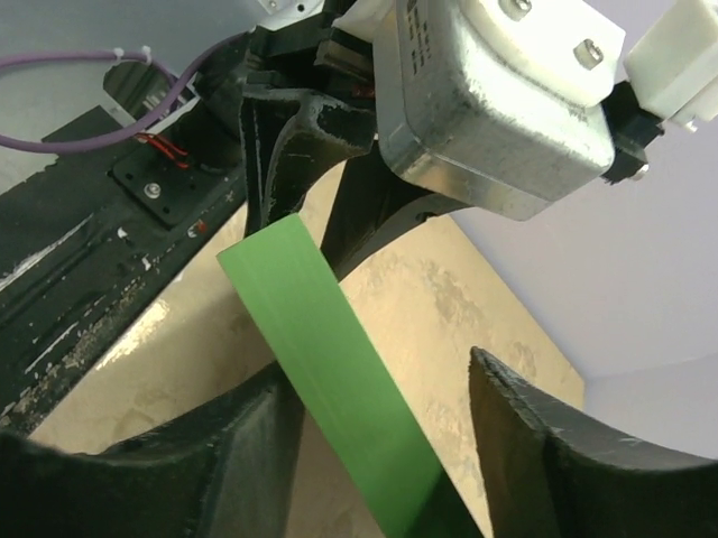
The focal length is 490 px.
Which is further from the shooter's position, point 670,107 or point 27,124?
point 27,124

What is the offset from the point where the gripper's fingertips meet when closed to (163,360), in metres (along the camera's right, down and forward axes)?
(-0.167, 0.046, 0.259)

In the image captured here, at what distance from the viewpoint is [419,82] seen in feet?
0.28

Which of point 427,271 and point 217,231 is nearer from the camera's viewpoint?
point 217,231

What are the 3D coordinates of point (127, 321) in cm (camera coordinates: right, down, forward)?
(-18.4, 4.2, 40.2)

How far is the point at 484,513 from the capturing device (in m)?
0.60

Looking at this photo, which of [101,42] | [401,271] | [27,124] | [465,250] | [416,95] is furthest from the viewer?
[465,250]

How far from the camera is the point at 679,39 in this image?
87 mm

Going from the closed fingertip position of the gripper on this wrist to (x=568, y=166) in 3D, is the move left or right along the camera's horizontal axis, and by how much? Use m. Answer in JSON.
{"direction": "right", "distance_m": 0.030}

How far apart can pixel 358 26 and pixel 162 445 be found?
0.11 metres

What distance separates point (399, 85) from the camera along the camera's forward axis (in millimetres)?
92

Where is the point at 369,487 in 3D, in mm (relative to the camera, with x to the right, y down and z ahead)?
(3, 49, 109)

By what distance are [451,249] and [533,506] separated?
0.69 m

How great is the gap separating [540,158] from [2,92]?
45.4 centimetres

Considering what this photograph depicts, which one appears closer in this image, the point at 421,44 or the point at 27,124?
the point at 421,44

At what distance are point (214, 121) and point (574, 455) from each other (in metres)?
0.44

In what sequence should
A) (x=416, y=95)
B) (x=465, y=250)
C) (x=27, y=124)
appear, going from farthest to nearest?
(x=465, y=250)
(x=27, y=124)
(x=416, y=95)

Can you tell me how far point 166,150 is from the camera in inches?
18.37

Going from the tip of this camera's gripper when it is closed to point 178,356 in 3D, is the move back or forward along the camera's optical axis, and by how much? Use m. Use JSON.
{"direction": "forward", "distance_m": 0.269}

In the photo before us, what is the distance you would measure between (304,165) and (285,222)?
0.06m

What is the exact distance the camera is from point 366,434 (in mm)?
109

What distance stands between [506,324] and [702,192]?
342mm

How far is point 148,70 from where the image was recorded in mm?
491

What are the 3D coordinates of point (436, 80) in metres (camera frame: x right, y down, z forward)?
(0.013, -0.032, 0.081)

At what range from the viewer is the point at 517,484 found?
8.9 centimetres

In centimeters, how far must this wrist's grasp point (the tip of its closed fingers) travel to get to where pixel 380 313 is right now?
45.4

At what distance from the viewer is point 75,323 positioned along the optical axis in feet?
1.24
